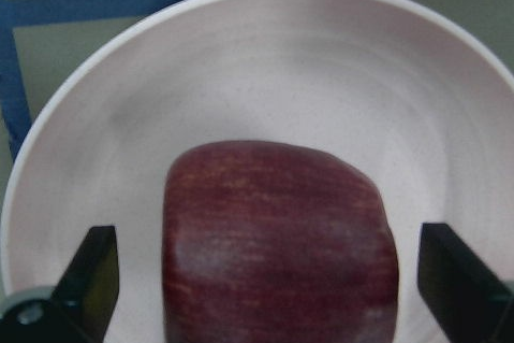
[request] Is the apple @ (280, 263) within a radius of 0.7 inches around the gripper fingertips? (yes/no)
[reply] no
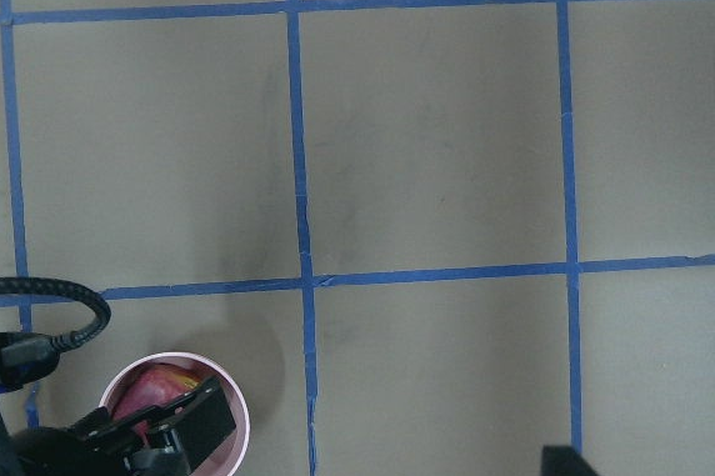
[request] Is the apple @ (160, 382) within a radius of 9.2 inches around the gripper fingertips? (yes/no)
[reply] no
